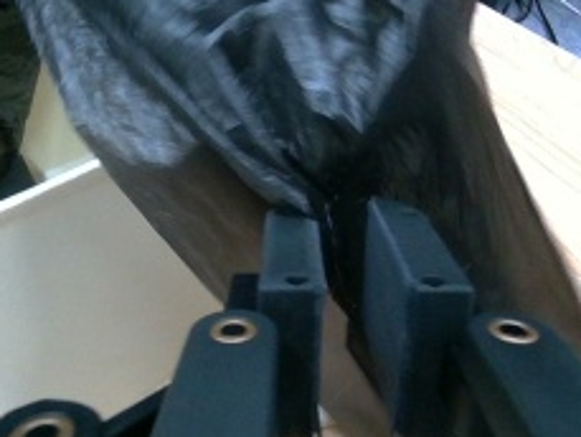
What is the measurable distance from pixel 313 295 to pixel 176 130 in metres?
0.050

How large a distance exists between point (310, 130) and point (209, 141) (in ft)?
0.062

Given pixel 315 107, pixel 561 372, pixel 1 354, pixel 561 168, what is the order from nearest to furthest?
pixel 561 372, pixel 315 107, pixel 1 354, pixel 561 168

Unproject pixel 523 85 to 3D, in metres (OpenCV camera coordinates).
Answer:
(0.176, -0.101, 0.416)

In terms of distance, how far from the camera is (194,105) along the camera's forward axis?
10.3 cm

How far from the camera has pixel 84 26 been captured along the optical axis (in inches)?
4.44

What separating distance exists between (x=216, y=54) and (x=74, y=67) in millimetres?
31

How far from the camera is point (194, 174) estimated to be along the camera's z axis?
10.7 cm

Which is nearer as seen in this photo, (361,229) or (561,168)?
(361,229)

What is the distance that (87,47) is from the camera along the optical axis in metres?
0.112

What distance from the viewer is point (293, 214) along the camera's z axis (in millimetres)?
100

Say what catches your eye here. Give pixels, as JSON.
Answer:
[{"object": "bin", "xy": [3, 285]}]

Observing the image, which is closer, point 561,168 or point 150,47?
point 150,47

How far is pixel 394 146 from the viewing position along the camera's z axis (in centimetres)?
10.8

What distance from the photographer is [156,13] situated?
10.7cm

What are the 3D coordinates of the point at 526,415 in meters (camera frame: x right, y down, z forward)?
(0.023, 0.019, 0.053)

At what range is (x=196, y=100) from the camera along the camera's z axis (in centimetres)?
10.3

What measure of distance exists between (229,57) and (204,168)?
0.85 inches
